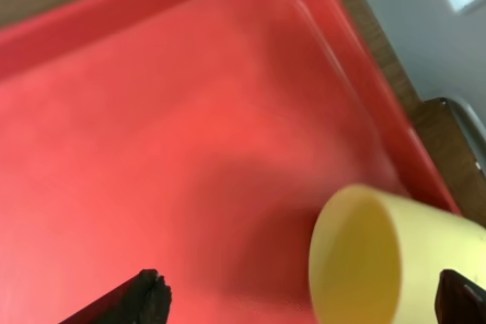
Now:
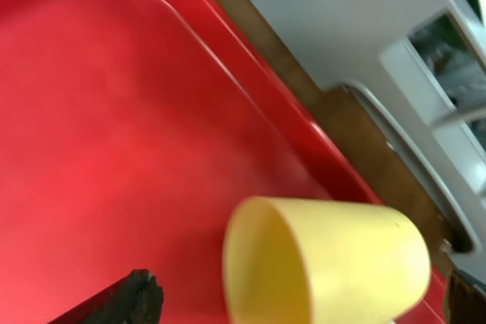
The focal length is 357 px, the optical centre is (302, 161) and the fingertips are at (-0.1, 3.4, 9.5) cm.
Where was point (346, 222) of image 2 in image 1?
[436, 225]
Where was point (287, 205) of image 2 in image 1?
[387, 197]
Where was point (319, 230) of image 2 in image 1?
[413, 226]
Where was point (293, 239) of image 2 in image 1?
[392, 228]
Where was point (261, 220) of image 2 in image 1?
[353, 207]
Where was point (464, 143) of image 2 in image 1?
out of view
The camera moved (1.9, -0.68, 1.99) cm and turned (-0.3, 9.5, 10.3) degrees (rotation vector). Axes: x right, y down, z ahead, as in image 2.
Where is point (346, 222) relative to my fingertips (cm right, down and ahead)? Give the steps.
Same point in image 1: (436, 225)
Lens distortion: small
Corrected for the turn = (436, 225) rotated by (0.3, -9.5, -10.3) degrees = (381, 201)
Disparity in x = 381 - 346 = 35 px
Pixels from centre = 381 - 302 = 79 px
Depth = (focal length * move right - pixels from centre * move ahead) / disparity = (357 * 1.9 - 79 * 1.99) / 35 = (678.3 - 157.21) / 35 = 521.09 / 35 = 14.9 cm
Right of the camera = (x - centre x) * depth / focal length = (346 - 302) * 14.9 / 357 = 1.8 cm
Down from the camera = (y - centre y) * depth / focal length = (222 - 161) * 14.9 / 357 = 2.5 cm
Offset = (right, down, depth) - fingertips = (1.8, 2.5, 14.9) - (-0.1, 3.4, 9.5) = (1.9, -0.9, 5.4) cm
If I closed now, would that point be between the fingertips? no
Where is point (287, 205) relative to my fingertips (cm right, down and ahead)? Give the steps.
Same point in image 1: (387, 197)
Lens distortion: small
Corrected for the turn = (387, 197) rotated by (0.3, -9.5, -10.3) degrees = (331, 184)
Disparity in x = 331 - 287 = 44 px
Pixels from centre = 331 - 302 = 29 px
Depth = (focal length * move right - pixels from centre * move ahead) / disparity = (357 * 1.9 - 29 * 1.99) / 44 = (678.3 - 57.71) / 44 = 620.59 / 44 = 14.1 cm
Right of the camera = (x - centre x) * depth / focal length = (287 - 302) * 14.1 / 357 = -0.6 cm
Down from the camera = (y - centre y) * depth / focal length = (205 - 161) * 14.1 / 357 = 1.7 cm
Offset = (right, down, depth) - fingertips = (-0.6, 1.7, 14.1) - (-0.1, 3.4, 9.5) = (-0.5, -1.7, 4.6) cm
If I closed now, would that point be between the fingertips? no
